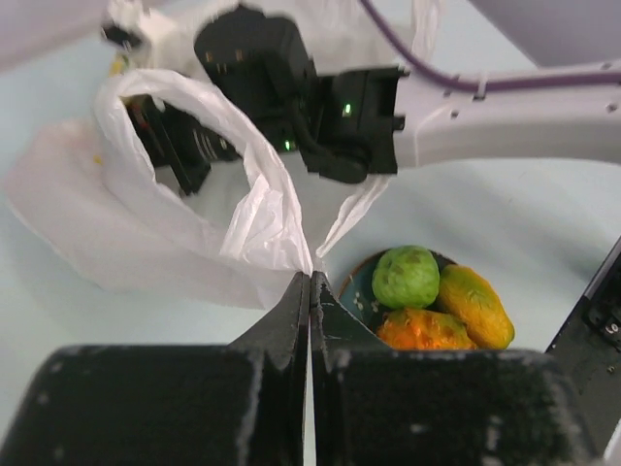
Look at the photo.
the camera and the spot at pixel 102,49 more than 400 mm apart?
Yes
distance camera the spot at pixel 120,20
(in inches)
11.1 in
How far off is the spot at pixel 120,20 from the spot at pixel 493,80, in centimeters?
27.1 cm
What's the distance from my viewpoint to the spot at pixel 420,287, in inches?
15.5 in
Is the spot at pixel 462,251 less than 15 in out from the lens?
No
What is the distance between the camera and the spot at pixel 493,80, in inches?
10.6 in
